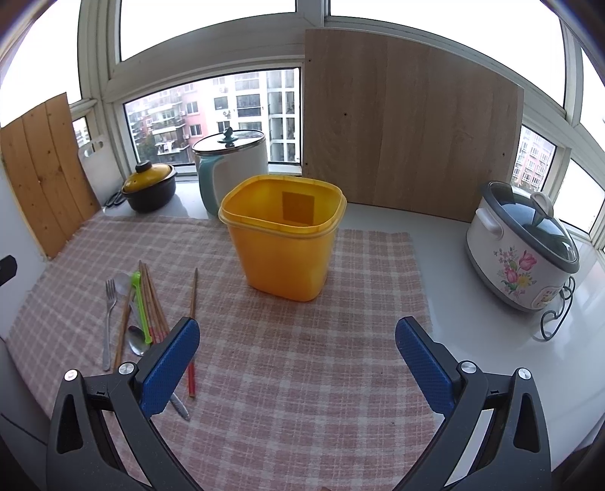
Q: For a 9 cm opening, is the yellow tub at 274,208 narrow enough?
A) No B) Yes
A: A)
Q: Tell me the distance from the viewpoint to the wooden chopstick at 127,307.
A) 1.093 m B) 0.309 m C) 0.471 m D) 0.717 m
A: B)
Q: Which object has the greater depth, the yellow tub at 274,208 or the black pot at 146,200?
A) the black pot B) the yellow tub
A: A)
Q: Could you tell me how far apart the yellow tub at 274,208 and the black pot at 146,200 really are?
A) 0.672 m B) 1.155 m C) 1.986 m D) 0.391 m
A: D)
